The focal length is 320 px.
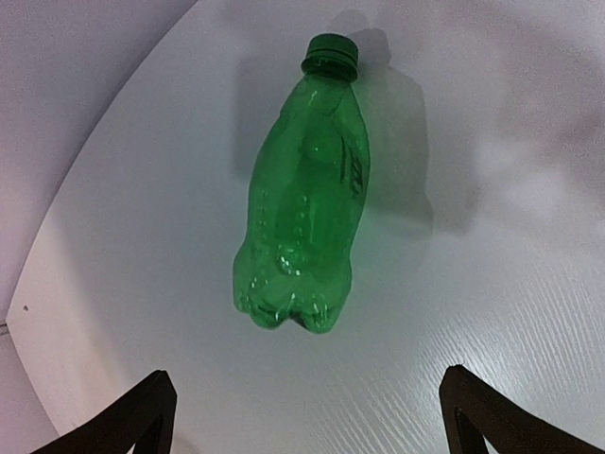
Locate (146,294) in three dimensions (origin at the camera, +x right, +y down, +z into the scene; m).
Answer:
(-0.144, 0.063, 0.268)

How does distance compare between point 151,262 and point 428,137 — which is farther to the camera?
point 151,262

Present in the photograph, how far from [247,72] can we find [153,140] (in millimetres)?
102

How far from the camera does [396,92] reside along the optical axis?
17.7 cm

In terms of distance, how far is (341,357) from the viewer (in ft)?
0.67

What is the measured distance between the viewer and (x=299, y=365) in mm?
217

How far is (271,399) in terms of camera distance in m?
0.23

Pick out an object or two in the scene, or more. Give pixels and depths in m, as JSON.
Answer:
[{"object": "green plastic bottle", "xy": [301, 213], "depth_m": 0.144}]

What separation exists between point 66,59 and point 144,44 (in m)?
0.07

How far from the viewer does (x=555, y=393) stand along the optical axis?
151mm

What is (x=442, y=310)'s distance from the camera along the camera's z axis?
17.8cm

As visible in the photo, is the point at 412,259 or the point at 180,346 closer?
the point at 412,259

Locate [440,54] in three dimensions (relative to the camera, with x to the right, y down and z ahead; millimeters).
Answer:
(83, -104, 165)

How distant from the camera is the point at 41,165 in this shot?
281mm

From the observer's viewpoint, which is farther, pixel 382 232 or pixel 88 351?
pixel 88 351

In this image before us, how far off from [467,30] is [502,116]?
0.06 m

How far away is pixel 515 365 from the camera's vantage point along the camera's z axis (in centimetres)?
16.2

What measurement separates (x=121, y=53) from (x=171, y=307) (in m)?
0.24
